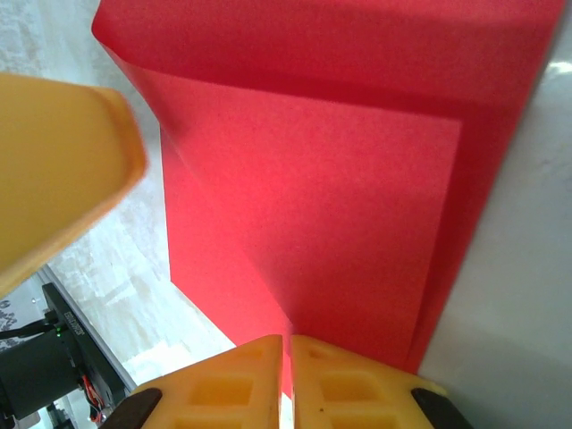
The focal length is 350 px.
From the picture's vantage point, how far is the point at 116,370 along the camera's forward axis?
0.918 feet

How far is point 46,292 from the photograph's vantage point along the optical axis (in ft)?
1.214

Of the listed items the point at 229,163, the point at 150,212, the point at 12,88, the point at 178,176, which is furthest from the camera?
the point at 150,212

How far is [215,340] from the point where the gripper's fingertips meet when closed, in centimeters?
4.2

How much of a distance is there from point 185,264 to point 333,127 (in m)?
0.082

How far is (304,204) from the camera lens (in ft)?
0.240

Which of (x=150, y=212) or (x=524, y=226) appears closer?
(x=524, y=226)

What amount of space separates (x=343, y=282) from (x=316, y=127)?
0.032 m

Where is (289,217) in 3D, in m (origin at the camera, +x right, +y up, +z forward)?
(0.001, 0.000, 0.078)

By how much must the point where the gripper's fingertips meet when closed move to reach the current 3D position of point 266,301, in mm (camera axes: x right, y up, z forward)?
(-6, 13, 1)

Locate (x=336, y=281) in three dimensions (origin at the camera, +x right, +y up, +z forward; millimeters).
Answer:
(10, -13, 74)

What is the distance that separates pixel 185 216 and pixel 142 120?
3.6 centimetres

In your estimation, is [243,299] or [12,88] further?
[243,299]

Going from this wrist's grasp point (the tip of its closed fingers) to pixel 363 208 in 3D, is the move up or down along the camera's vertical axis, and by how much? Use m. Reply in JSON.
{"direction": "up", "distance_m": 0.037}

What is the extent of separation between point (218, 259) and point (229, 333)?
0.027 meters

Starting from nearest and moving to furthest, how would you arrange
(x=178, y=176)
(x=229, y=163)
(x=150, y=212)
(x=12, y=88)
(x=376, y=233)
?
(x=12, y=88), (x=376, y=233), (x=229, y=163), (x=178, y=176), (x=150, y=212)

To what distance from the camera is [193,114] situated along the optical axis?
9.0cm

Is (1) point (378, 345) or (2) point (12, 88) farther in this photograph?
(1) point (378, 345)

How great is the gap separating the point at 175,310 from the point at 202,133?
84 millimetres

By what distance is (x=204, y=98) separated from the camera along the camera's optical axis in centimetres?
8.5

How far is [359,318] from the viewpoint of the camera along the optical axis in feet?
0.238

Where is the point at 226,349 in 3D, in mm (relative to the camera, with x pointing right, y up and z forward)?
(-21, -45, 121)

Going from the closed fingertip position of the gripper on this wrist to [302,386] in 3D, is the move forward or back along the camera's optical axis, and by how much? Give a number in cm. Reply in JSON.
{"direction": "back", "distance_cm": 2.9}

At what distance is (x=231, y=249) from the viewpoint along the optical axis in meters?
0.100

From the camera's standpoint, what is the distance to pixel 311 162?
6.8cm

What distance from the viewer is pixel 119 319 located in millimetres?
218
